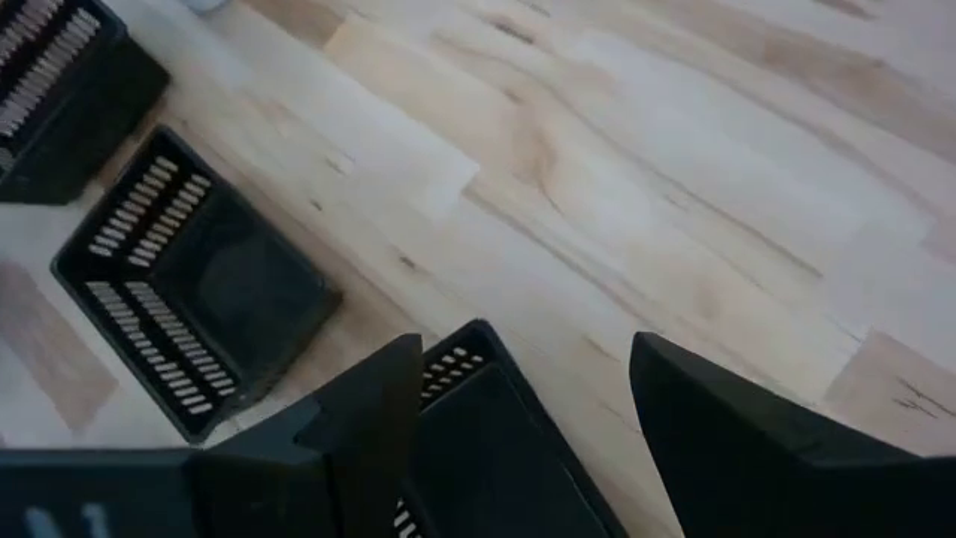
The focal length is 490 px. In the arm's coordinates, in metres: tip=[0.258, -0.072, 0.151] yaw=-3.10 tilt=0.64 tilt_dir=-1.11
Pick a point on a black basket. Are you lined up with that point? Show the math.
Black basket: pixel (206, 301)
Where the gripper would land if lowered vertically: (596, 368)
Gap right in the image ~ -0.253 m
Gap up in the image ~ 0.044 m
Image right, in the arm's axes = (cos(yaw), sin(yaw)) = (cos(-3.10), sin(-3.10)) = (-0.999, -0.042)
Image up, in the arm's axes = (-sin(yaw), cos(yaw)) = (0.042, -0.999)
Move = gap right * image right + gap up * image up = -0.253 * (-0.999, -0.042) + 0.044 * (0.042, -0.999) = (0.255, -0.033) m
Goal = tip + move = (0.258, -0.072) + (0.255, -0.033) = (0.513, -0.105) m
Distance to move = sqrt(0.255**2 + (-0.033)**2) = 0.257 m
Lined up (within 0.02 m)? 0.257 >= 0.02, so no
